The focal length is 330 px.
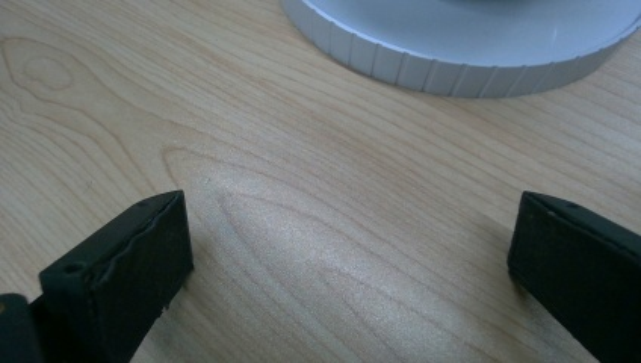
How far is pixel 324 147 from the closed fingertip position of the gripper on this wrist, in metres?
0.020

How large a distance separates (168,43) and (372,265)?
0.398 ft

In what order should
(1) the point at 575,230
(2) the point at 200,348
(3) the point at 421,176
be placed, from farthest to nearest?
(3) the point at 421,176
(2) the point at 200,348
(1) the point at 575,230

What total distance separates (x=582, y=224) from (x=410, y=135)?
0.061m

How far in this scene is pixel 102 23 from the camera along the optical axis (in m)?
0.143

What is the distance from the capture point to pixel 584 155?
0.367ft

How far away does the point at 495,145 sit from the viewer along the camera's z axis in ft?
0.373

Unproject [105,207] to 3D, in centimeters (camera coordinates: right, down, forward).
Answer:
(-6.8, 0.9, 10.4)

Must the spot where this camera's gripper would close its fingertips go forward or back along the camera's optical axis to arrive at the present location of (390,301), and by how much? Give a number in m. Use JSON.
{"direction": "back", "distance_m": 0.021}

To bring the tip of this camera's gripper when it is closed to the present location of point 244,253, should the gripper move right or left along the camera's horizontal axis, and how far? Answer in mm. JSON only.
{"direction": "left", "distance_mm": 31}

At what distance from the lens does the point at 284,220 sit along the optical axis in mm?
102

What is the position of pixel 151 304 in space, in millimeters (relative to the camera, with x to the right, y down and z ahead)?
(-35, 26, 68)

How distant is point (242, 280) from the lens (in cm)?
9.4

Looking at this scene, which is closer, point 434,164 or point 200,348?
point 200,348

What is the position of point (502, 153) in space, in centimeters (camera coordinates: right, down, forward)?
(6.3, -0.9, 11.2)

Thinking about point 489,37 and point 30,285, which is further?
point 489,37

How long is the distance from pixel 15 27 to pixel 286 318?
0.168 metres

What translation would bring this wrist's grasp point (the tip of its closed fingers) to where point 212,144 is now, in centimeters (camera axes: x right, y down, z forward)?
(-4.6, -1.9, 0.2)

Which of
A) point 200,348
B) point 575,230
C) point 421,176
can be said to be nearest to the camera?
point 575,230

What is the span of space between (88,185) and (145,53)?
6.0 cm

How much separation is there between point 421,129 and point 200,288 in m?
0.089

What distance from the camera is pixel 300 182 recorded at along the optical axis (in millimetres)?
108

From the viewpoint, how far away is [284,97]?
0.405ft

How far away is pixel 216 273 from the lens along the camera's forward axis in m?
0.094

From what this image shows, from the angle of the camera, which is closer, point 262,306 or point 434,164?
point 262,306

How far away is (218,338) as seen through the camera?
0.087 m

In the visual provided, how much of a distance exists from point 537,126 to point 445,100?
33 mm
